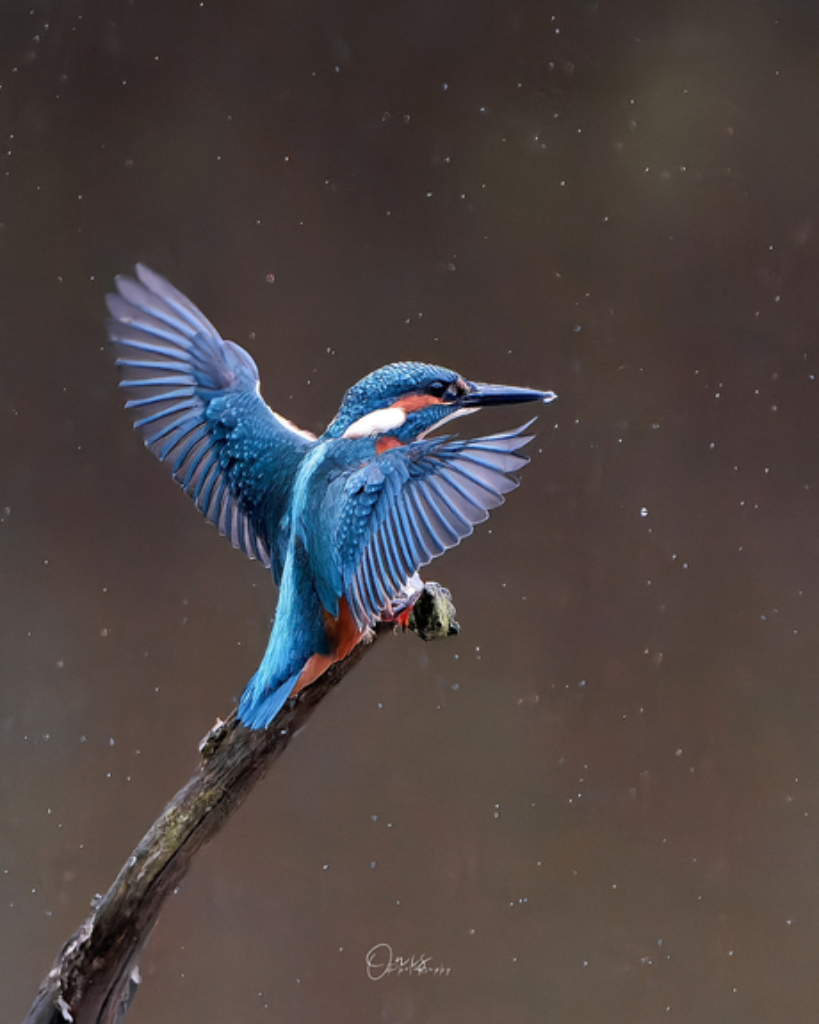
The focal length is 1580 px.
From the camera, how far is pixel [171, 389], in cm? 62.8 cm
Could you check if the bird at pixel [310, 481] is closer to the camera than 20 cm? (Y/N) N
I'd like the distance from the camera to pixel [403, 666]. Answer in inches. 33.3 in
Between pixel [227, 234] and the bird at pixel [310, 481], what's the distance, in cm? 28.9 cm
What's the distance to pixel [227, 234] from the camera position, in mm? 823 mm
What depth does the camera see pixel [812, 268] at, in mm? 832 mm
